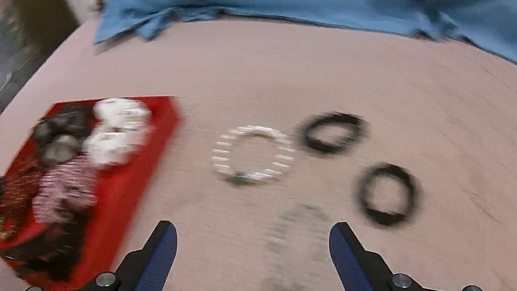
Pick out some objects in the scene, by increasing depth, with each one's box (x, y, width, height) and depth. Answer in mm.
1. black hair tie: [357, 164, 61, 62], 214 mm
2. pink patterned scrunchie: [33, 154, 64, 70], 216 mm
3. white pearl bracelet: [213, 125, 81, 60], 242 mm
4. black hair tie: [302, 112, 62, 42], 247 mm
5. white scrunchie: [94, 98, 57, 32], 270 mm
6. black scrunchie: [32, 103, 61, 64], 273 mm

